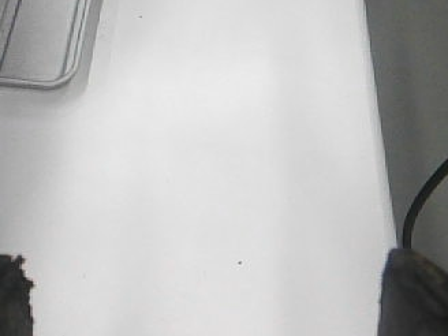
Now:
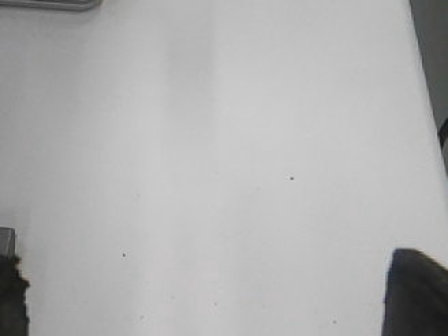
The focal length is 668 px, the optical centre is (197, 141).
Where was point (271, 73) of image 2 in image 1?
[229, 154]
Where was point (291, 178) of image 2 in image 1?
[240, 262]
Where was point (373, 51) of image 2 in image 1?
[333, 134]
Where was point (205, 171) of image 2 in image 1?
[154, 252]
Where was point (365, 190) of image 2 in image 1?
[314, 277]
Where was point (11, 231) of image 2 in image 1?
out of view
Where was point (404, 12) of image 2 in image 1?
[368, 96]
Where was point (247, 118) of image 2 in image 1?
[201, 199]
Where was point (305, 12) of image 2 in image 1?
[268, 95]
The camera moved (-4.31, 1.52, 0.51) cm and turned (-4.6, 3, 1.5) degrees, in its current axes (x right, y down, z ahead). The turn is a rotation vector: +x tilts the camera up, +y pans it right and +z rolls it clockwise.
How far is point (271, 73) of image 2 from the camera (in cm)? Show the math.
In image 1: (229, 154)
Lens distortion: small
With the camera's turn undone = (229, 154) rotated by (4.6, -3, -1.5) degrees = (194, 100)
Disparity in x = 194 - 271 = -77 px
Pixels from centre = 194 - 197 = -3 px
Depth = (focal length * move right - pixels from centre * move ahead) / disparity = (668 * (-4.31) - (-3) * 0.51) / (-77) = (-2879.08 - (-1.53)) / (-77) = -2877.55 / (-77) = 37.4 cm
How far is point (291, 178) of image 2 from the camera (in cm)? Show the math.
In image 1: (240, 262)
Lens distortion: small
With the camera's turn undone = (240, 262) rotated by (4.6, -3, -1.5) degrees = (207, 206)
Disparity in x = 207 - 291 = -84 px
Pixels from centre = 207 - 197 = 10 px
Depth = (focal length * move right - pixels from centre * move ahead) / disparity = (668 * (-4.31) - 10 * 0.51) / (-84) = (-2879.08 - 5.1) / (-84) = -2884.18 / (-84) = 34.3 cm
